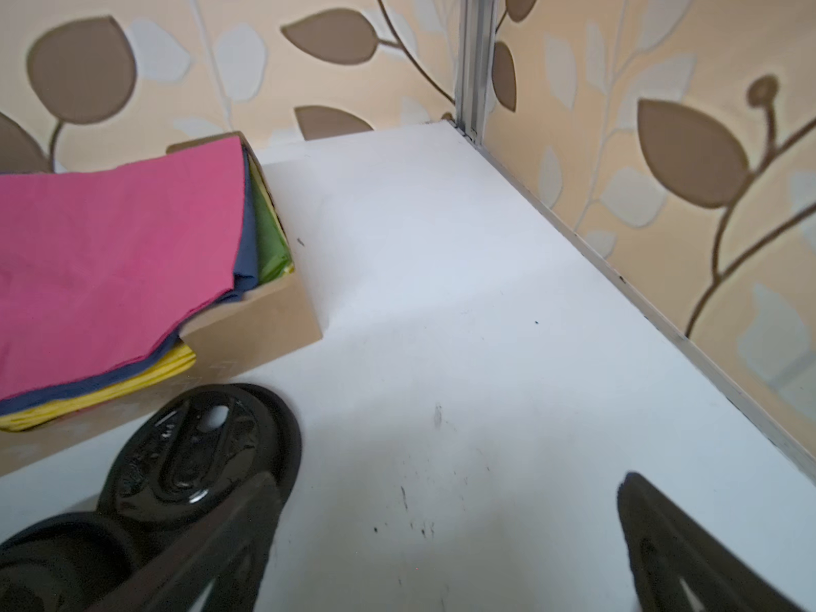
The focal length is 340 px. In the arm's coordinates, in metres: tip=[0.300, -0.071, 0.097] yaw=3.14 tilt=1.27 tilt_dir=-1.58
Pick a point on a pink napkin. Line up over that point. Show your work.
Pink napkin: at (85, 261)
Where the gripper would land: (438, 565)
Gap right in the image ≈ -0.218 m
Gap up in the image ≈ 0.136 m
Image right, in the arm's axes = (cos(yaw), sin(yaw)) = (cos(3.14), sin(3.14)) = (-1.000, 0.002)
Image up, in the arm's axes = (-sin(yaw), cos(yaw)) = (-0.002, -1.000)
Move = gap right × image right + gap up × image up = -0.218 × (-1.000, 0.002) + 0.136 × (-0.002, -1.000) = (0.218, -0.136) m
Target = tip + move = (0.300, -0.071) + (0.218, -0.136) = (0.518, -0.207) m
Length of the move = √(0.218² + (-0.136)²) = 0.257 m
Already lined up (within 0.02 m)? 0.257 ≥ 0.02, so no
